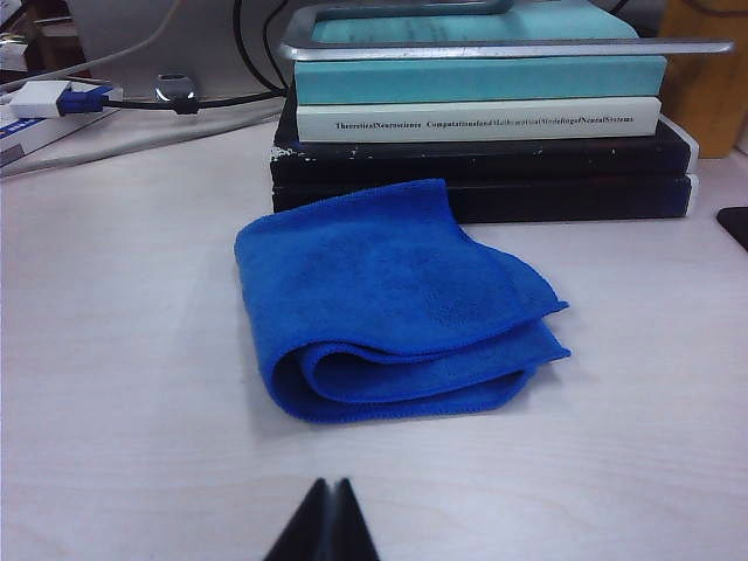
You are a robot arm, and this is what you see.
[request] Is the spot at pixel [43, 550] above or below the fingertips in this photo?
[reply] below
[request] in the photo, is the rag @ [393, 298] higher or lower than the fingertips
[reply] higher
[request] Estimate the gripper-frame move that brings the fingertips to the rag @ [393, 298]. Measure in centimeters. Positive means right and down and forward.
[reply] (+1.2, +8.1, +18.2)
